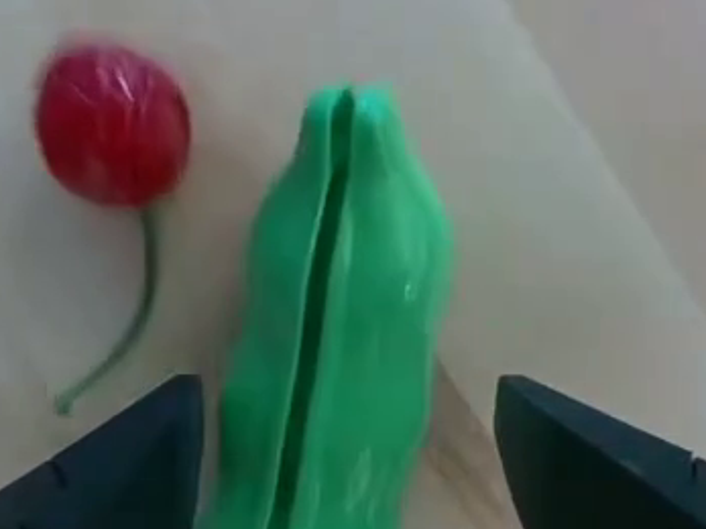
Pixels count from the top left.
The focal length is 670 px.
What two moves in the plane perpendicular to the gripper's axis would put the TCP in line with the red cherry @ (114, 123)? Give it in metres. left by 0.04 m, up by 0.04 m
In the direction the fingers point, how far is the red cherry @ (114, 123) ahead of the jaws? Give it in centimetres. 1 cm
